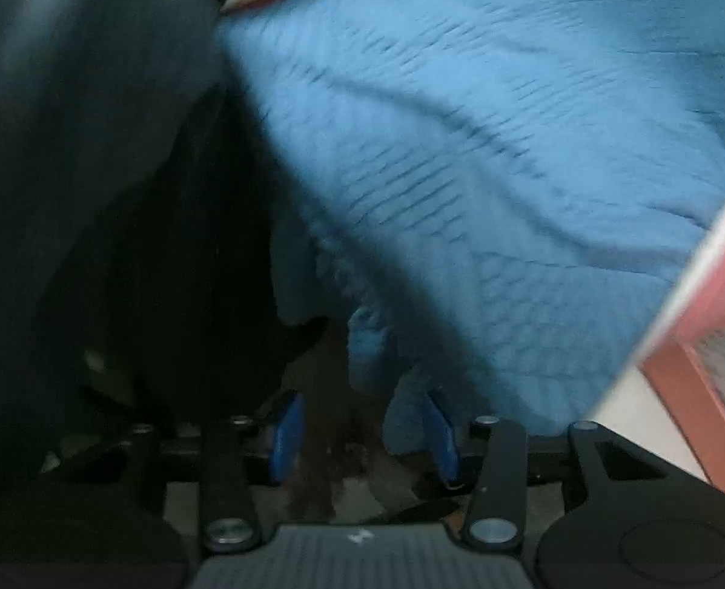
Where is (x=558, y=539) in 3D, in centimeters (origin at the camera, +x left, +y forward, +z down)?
(-2.7, 5.2, 3.4)

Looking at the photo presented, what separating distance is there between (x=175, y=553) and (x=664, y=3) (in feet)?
1.581

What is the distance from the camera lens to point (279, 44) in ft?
0.847

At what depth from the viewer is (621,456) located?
0.247ft

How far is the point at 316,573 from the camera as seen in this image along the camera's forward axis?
1.89 inches

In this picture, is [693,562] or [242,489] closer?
[693,562]

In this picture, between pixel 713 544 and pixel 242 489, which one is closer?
pixel 713 544

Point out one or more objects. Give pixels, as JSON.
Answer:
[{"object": "blue cover", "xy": [477, 210]}]

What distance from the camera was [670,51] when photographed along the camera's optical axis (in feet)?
0.963

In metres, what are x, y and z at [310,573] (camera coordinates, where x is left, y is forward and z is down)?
(0.007, 0.048, 0.035)

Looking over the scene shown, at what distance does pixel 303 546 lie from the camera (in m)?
0.054

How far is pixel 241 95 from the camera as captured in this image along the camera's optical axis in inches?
8.87

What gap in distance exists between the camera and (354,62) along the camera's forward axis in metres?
0.261

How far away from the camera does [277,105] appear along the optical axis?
22.6cm

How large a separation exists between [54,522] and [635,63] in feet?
1.602

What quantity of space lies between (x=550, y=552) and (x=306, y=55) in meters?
0.287

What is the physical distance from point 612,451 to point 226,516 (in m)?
0.074
